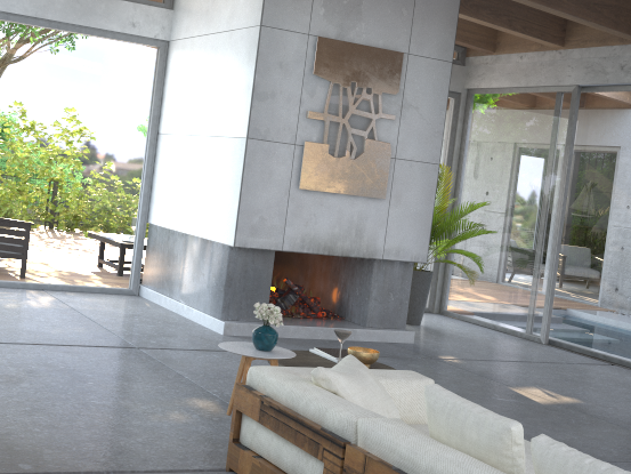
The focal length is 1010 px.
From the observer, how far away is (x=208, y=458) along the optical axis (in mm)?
4985

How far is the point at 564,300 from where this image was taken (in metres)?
10.9

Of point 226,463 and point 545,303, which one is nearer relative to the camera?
point 226,463

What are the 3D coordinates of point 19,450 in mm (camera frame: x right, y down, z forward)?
(-1380, 998, 4668)

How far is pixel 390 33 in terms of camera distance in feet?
30.4

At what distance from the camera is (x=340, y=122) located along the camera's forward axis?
9.05 metres

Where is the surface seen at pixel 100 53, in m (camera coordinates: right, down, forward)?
(-2.18, -1.87, 10.09)

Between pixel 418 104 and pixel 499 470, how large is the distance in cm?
622

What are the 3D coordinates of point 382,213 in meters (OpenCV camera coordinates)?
(0.62, -0.22, 9.42)

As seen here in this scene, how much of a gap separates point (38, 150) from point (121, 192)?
0.98 m

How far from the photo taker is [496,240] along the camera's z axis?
11.7 m

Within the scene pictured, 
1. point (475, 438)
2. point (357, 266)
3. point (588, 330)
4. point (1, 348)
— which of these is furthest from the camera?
point (588, 330)

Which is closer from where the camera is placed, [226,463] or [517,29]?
[226,463]

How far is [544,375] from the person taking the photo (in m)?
8.93

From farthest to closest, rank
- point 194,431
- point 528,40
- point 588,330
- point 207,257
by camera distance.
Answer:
point 528,40
point 588,330
point 207,257
point 194,431

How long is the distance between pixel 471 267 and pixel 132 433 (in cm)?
738

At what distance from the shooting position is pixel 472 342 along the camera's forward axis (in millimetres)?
10391

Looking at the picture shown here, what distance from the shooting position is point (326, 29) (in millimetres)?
8915

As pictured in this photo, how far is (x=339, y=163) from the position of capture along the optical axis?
9083 millimetres

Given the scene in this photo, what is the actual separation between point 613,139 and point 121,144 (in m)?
4.99

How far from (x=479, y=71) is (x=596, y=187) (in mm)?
2282

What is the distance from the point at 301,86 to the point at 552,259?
12.0 feet

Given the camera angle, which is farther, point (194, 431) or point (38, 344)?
point (38, 344)
